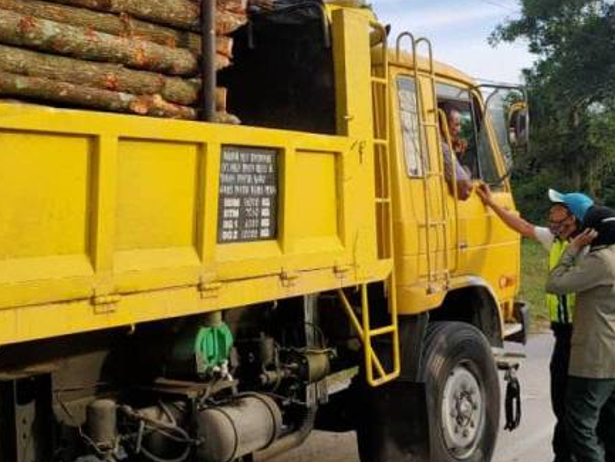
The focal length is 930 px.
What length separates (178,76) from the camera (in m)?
4.11

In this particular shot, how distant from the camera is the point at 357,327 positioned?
4.51 m

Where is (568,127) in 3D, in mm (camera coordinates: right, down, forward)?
(7163, -2842, 25438)

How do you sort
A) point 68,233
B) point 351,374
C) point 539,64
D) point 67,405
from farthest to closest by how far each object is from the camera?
point 539,64 → point 351,374 → point 67,405 → point 68,233

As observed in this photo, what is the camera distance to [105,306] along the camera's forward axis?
3.15m

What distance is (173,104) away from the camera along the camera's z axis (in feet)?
13.2

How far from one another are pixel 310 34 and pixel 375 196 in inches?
34.4

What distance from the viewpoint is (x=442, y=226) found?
5.12m

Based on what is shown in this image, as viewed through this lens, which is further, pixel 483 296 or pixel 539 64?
pixel 539 64

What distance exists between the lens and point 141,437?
12.3ft

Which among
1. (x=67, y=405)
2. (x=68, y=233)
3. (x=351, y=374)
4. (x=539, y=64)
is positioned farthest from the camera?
(x=539, y=64)

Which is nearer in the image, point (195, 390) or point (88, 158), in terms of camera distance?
point (88, 158)

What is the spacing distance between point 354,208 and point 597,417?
167 centimetres

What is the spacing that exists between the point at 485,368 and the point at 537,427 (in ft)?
4.50

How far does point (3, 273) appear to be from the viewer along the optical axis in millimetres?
2832

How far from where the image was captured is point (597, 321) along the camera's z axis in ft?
15.6

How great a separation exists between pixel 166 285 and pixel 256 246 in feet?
1.86

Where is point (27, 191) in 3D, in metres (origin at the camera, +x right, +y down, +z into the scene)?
(-0.86, -0.12, 2.90)

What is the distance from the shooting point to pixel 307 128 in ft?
15.3

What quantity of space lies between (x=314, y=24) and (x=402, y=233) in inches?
44.9

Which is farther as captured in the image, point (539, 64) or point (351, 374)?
point (539, 64)

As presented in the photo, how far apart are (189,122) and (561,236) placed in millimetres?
2626

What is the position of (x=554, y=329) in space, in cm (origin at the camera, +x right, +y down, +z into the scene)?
(145, 58, 544)
